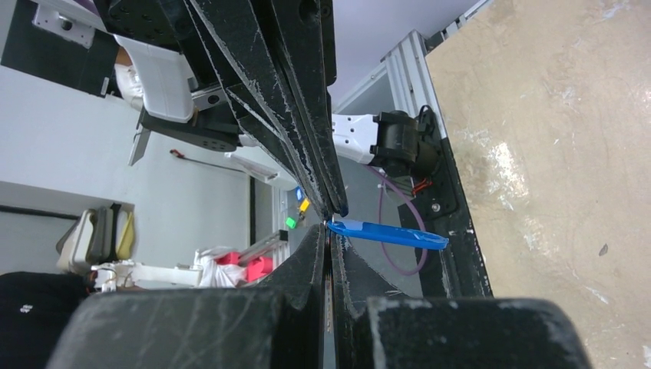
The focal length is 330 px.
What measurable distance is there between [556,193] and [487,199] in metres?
0.092

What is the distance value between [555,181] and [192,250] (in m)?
2.487

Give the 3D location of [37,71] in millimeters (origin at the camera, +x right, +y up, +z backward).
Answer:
(-781, 312, -873)

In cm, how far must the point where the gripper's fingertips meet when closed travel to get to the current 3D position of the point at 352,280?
6.4

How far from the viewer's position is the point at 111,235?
217.0 cm

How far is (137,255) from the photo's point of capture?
2235 millimetres

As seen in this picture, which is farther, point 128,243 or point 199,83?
point 128,243

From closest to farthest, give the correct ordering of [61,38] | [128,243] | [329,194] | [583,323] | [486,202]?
1. [329,194]
2. [583,323]
3. [486,202]
4. [61,38]
5. [128,243]

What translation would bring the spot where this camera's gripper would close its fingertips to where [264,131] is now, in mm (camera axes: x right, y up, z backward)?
(-32, 55, -20)

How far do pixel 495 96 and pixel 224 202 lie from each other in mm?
2592

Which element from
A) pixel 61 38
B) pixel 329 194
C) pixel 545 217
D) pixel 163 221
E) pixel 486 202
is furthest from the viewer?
pixel 163 221

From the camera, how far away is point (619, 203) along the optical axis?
374mm

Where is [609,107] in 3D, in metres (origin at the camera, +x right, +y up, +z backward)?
(0.338, 0.099, -0.401)

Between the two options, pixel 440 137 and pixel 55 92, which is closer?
pixel 440 137

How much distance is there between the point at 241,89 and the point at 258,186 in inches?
116.53

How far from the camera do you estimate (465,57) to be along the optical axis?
586 millimetres

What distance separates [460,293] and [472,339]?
0.516 metres

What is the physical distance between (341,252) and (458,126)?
52.1cm

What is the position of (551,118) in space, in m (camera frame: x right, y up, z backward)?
(0.300, 0.096, -0.451)

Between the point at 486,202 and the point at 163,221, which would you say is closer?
the point at 486,202

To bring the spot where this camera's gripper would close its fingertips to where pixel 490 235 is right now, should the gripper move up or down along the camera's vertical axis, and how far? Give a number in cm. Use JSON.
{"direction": "down", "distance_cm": 4.1}

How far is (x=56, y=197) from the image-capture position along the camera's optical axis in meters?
2.127

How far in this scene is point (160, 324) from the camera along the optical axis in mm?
33

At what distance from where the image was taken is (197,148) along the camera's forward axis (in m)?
2.871

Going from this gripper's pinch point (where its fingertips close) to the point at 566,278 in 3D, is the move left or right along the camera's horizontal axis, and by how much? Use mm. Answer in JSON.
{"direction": "right", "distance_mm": 286}

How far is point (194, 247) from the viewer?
2502 millimetres

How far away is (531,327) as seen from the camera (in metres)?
0.032
